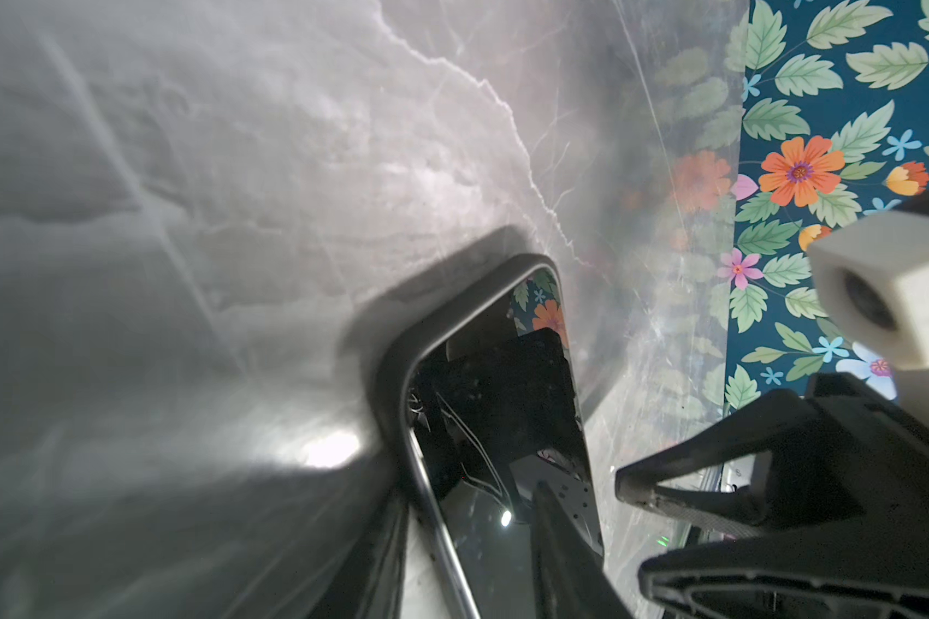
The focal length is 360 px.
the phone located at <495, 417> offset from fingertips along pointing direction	0.023 meters.
